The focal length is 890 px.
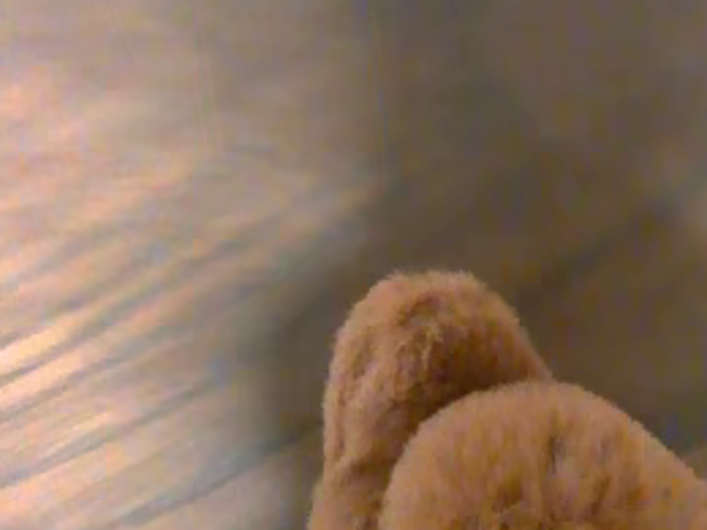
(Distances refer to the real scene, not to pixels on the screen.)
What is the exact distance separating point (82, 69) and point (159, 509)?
0.281 ft

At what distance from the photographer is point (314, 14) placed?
6.46 inches

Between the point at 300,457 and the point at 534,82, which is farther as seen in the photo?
the point at 300,457

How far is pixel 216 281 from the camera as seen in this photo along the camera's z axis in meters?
0.17

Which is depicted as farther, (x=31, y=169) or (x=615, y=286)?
(x=31, y=169)

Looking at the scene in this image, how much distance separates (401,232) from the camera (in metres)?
0.16

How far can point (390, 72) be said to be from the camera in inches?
6.34

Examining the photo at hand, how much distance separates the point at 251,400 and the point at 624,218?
79 millimetres

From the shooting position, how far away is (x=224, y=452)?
178 mm

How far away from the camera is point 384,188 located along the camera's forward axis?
16.4cm

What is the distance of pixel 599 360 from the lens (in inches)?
6.11

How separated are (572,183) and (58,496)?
11.9cm

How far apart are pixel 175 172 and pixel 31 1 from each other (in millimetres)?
41

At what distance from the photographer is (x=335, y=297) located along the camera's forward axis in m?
0.17

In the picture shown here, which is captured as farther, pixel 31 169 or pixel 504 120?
pixel 31 169

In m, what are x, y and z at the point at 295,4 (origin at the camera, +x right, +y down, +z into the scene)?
(-0.009, -0.047, 0.165)

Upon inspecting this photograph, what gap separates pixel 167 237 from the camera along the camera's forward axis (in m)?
0.18

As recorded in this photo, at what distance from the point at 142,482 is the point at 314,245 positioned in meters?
0.06

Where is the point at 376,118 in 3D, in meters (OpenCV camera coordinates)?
(0.005, -0.026, 0.163)

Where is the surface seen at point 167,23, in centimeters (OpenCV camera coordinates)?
(-3.3, -4.4, 17.2)

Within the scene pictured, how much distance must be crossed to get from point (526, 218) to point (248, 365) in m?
0.06
